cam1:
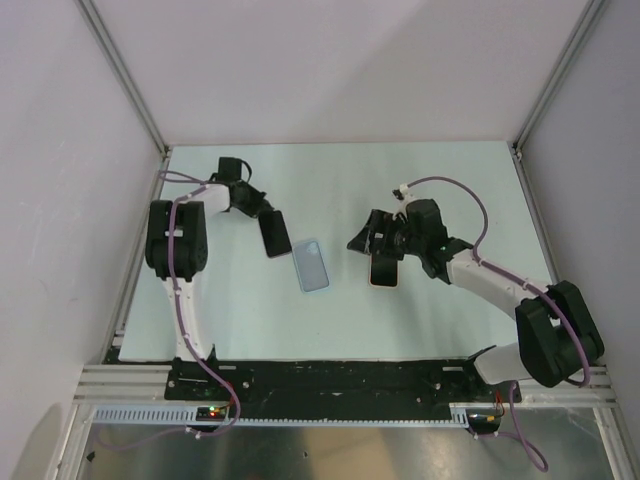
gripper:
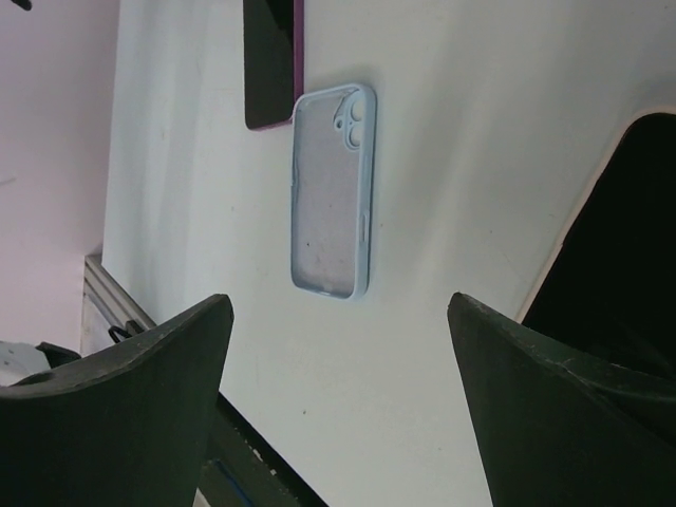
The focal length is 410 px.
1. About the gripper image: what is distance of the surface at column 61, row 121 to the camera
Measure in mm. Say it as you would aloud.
six hundred eleven millimetres
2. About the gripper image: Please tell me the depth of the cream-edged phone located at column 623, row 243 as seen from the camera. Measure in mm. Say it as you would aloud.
one hundred eighty millimetres
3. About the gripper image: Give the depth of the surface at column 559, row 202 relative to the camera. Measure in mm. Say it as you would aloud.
two hundred nine millimetres
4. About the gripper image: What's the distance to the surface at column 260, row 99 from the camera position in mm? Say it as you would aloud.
three hundred sixty-four millimetres
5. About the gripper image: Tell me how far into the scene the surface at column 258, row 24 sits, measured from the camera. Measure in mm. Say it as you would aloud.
three hundred fifty-eight millimetres
